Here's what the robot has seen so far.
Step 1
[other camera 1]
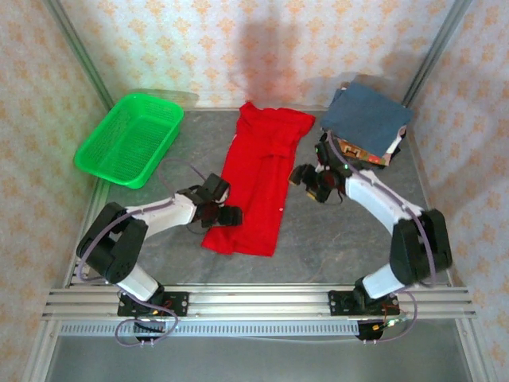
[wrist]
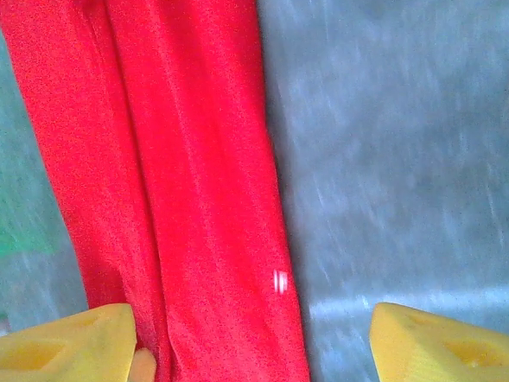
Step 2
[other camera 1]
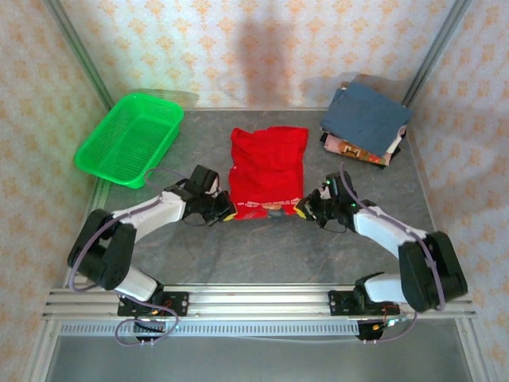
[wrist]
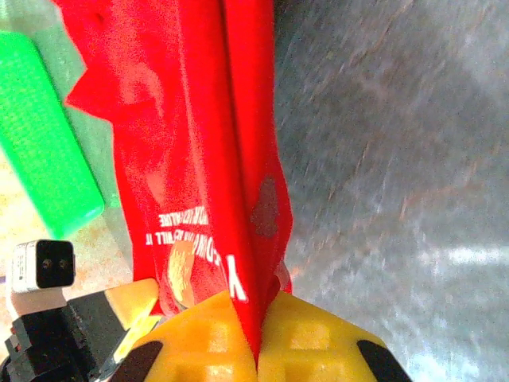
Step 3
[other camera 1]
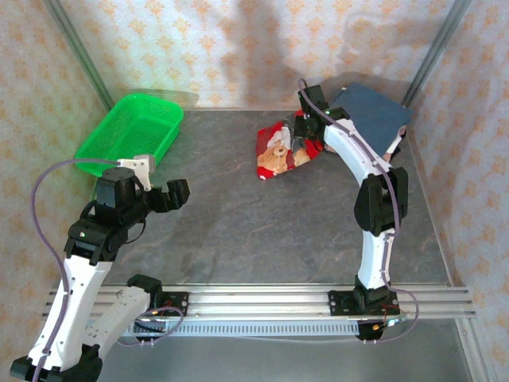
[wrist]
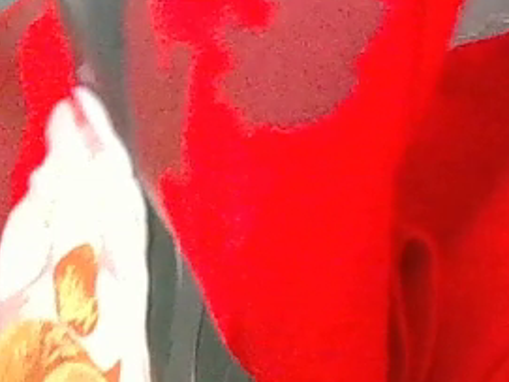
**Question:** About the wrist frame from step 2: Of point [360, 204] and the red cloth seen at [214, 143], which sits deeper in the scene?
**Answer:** point [360, 204]

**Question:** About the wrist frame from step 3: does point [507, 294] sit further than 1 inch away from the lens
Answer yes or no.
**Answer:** Yes

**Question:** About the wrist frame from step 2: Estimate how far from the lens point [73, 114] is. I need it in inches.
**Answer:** 18.7

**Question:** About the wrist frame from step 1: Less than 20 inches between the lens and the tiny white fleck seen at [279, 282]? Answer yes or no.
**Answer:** Yes

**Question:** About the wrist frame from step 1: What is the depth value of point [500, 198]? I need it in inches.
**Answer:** 5.5

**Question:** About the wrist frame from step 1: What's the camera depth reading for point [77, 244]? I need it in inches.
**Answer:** 12.3

